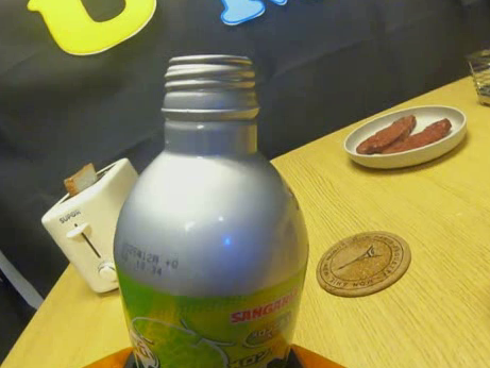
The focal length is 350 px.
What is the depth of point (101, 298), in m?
0.500
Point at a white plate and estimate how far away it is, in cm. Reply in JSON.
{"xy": [428, 115], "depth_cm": 48.7}
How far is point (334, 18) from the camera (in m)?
0.642
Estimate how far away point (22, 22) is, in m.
0.612
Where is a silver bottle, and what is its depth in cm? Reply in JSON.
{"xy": [210, 235], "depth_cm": 8.5}
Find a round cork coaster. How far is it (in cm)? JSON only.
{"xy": [361, 264], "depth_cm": 31.4}
